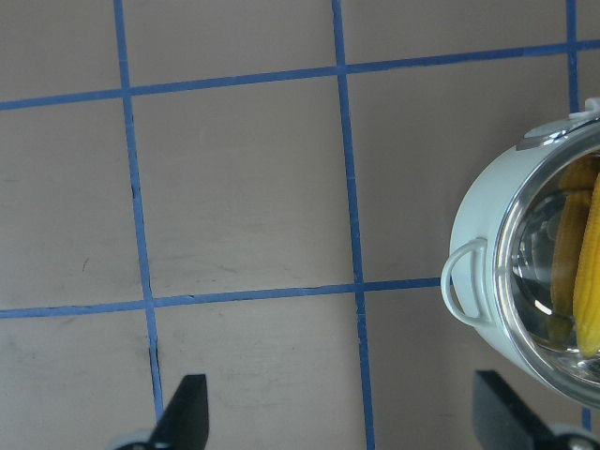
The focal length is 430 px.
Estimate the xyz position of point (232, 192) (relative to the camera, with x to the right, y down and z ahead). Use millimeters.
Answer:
(-79, -35, 481)

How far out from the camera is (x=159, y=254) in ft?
1.608

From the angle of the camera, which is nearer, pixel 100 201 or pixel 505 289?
pixel 505 289

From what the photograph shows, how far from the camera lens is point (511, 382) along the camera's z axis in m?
0.477

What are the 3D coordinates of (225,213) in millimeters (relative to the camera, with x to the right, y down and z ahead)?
(-88, -12, 483)

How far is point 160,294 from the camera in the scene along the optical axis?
493 millimetres

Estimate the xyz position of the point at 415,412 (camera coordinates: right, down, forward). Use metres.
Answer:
(0.125, 0.212, 0.486)

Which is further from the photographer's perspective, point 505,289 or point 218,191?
point 218,191

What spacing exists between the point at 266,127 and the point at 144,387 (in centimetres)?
33.0

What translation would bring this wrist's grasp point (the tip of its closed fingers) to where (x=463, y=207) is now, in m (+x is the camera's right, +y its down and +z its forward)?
(0.144, -0.075, 0.264)

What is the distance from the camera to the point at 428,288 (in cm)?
47.7

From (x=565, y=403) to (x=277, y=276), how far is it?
348mm

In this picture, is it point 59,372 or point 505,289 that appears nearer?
point 505,289

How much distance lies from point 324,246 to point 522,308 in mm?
209

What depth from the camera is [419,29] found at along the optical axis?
459 millimetres

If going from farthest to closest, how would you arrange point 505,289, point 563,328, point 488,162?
point 488,162 > point 563,328 > point 505,289

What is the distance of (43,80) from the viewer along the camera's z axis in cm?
48.4

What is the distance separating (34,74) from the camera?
484 mm

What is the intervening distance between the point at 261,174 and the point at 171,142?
0.349 feet

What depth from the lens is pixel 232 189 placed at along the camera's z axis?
0.481 meters

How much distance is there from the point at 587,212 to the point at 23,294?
2.009ft

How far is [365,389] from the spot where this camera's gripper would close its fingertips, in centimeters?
35.5

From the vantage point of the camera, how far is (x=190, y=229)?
48.6 centimetres

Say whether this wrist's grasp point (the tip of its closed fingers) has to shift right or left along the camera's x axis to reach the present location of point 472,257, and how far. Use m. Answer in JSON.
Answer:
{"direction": "right", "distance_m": 0.132}

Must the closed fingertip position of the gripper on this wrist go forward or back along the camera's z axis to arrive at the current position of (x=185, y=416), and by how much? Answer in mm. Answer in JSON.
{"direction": "back", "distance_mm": 40}

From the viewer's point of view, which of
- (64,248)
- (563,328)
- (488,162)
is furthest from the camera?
(64,248)

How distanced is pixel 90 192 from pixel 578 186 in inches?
20.13
